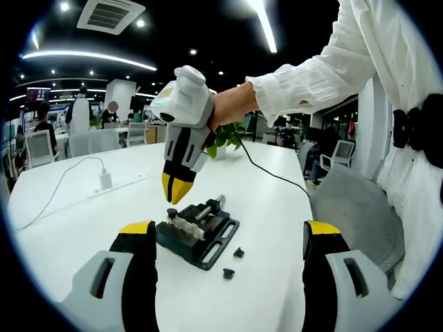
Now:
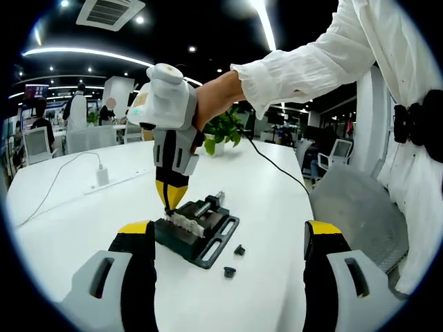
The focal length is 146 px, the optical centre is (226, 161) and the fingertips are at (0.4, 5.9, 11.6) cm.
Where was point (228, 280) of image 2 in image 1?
[227, 281]
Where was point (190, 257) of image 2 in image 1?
[191, 259]
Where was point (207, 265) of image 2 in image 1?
[207, 266]
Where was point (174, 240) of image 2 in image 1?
[175, 242]
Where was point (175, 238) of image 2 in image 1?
[176, 241]
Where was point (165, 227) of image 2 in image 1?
[167, 231]
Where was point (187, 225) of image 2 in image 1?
[188, 229]
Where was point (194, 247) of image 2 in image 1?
[194, 249]
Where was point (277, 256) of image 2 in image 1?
[276, 259]
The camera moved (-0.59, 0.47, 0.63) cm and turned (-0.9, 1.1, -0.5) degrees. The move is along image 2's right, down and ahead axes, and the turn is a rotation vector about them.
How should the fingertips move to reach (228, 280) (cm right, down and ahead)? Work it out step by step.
In image 1: (227, 281)
Lens distortion: too large to triangulate
Estimated depth: about 16.2 cm
Right of the camera: about 0.3 cm
Down from the camera: about 17.5 cm
Offset = (right, down, depth) - fingertips = (0.3, 17.5, 16.2) - (0.4, 5.9, 11.6) = (-0.1, 11.6, 4.6) cm
Is that point where the fingertips would close? no
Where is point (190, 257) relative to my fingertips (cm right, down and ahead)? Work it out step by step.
In image 1: (191, 259)
Lens distortion: too large to triangulate
Estimated depth: about 18.5 cm
Right of the camera: about -5.5 cm
Down from the camera: about 14.8 cm
Offset = (right, down, depth) - fingertips = (-5.5, 14.8, 18.5) - (0.4, 5.9, 11.6) = (-5.9, 8.9, 6.9) cm
Is that point where the fingertips would close? no
